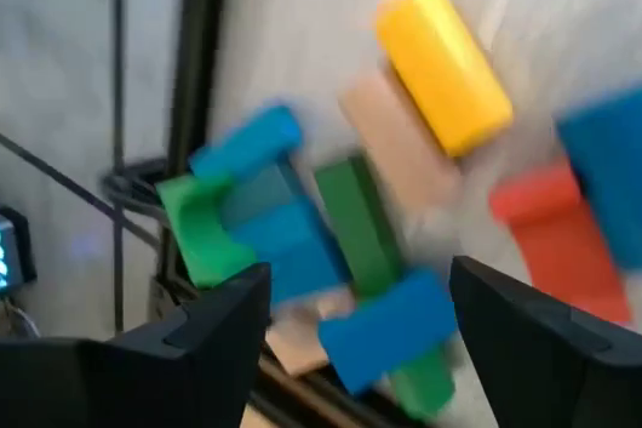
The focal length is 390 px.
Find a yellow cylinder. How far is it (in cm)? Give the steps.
Location: (442, 70)
Edge pixels: (404, 89), (478, 45)
Apparent size = sqrt((478 - 404)**2 + (89 - 45)**2) = 86 px
Real size ~ 3.2 cm
Distance from the camera = focal length * real size / apparent size = 390 * 3.2 / 86 = 14.5 cm
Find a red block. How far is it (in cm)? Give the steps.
Location: (561, 239)
Edge pixels: (528, 269), (601, 236)
Apparent size = sqrt((601 - 528)**2 + (269 - 236)**2) = 80 px
Real size ~ 2.9 cm
Distance from the camera = focal length * real size / apparent size = 390 * 2.9 / 80 = 14.1 cm
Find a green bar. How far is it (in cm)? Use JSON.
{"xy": [357, 228], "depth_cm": 19.4}
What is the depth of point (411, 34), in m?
0.147
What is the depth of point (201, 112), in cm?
24.3
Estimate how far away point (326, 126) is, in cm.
20.7
